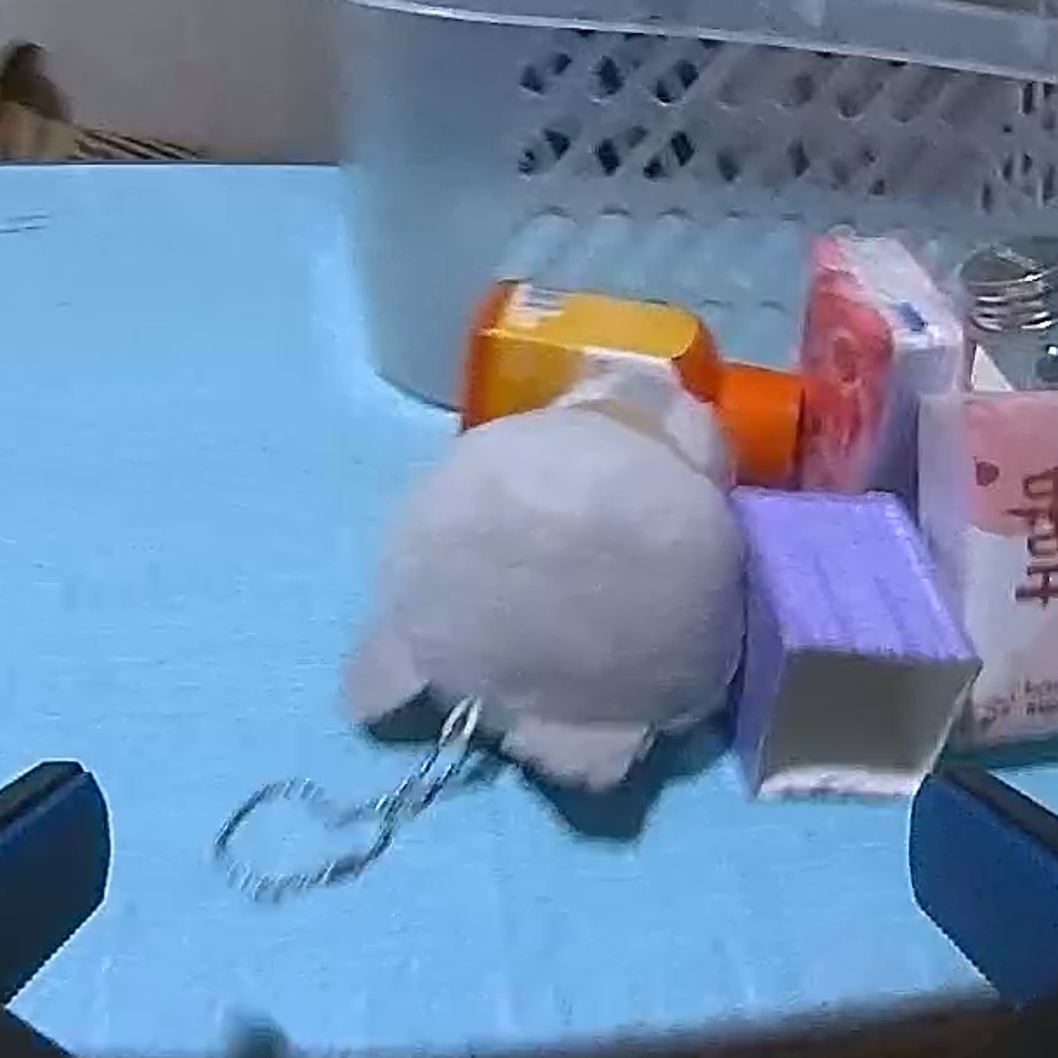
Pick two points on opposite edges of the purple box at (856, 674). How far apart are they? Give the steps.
Actual span ≈ 5.9 cm
Edges: (856, 495), (856, 796)
Span in pixels = 796 − 495 = 301 px
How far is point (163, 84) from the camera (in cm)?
106.7
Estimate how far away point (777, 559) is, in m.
0.235
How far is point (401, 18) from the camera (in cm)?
27.4
